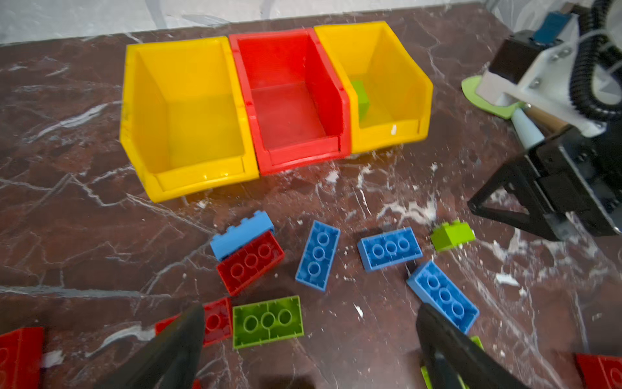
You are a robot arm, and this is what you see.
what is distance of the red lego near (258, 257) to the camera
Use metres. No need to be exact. about 0.24m
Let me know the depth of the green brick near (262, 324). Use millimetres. about 205mm
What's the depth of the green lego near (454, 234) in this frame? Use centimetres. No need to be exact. about 25cm
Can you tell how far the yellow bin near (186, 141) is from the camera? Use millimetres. about 306mm
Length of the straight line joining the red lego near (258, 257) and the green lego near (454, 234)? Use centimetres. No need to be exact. about 22cm
